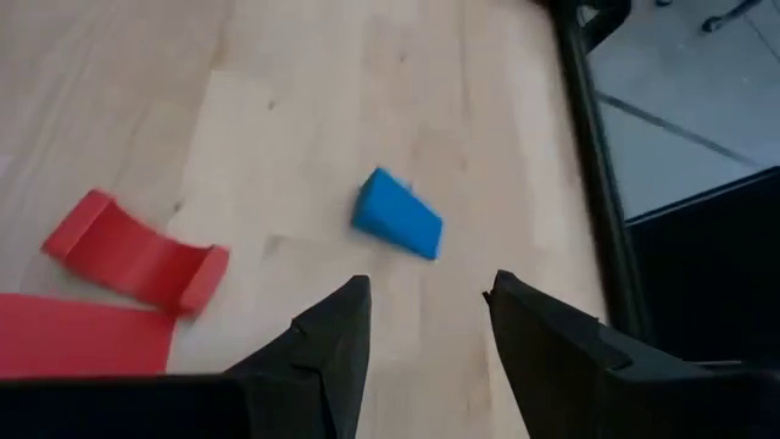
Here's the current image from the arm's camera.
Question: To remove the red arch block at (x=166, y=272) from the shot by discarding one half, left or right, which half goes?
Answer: Left.

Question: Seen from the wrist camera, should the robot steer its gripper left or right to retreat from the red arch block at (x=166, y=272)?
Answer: Right.

